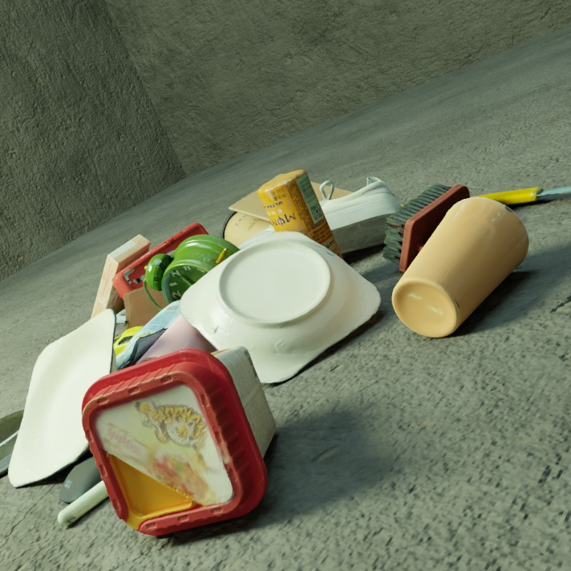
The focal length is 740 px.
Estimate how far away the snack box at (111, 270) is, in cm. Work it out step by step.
Opposite edges: (133, 237), (95, 316)
Real size parallel to the image plane ≈ 14.4 cm
Apparent size = √((133 − 95)² + (316 − 237)²) = 88 px
Depth = focal length × real size / apparent size = 740 × 14.4 / 88 = 121.1 cm
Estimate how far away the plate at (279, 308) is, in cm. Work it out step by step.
Opposite edges: (217, 349), (342, 258)
Real size parallel to the image plane ≈ 15.1 cm
Apparent size = √((342 − 217)² + (349 − 258)²) = 155 px
Depth = focal length × real size / apparent size = 740 × 15.1 / 155 = 72.1 cm
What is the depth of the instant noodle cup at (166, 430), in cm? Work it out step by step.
Opposite edges: (99, 470), (270, 413)
Real size parallel to the image plane ≈ 13.1 cm
Apparent size = √((270 − 99)² + (470 − 413)²) = 180 px
Depth = focal length × real size / apparent size = 740 × 13.1 / 180 = 53.9 cm
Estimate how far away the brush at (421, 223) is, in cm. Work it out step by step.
Opposite edges: (457, 184), (390, 261)
Real size parallel to the image plane ≈ 11.2 cm
Apparent size = √((457 − 390)² + (261 − 184)²) = 102 px
Depth = focal length × real size / apparent size = 740 × 11.2 / 102 = 81.3 cm
